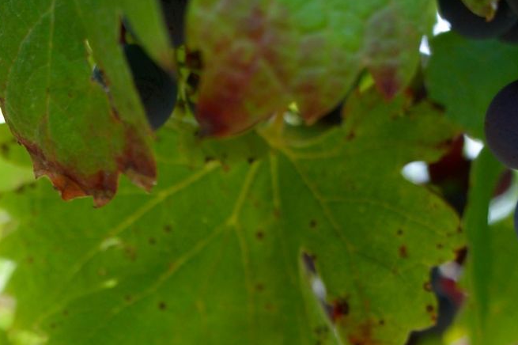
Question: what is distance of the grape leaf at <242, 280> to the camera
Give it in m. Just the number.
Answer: 0.272

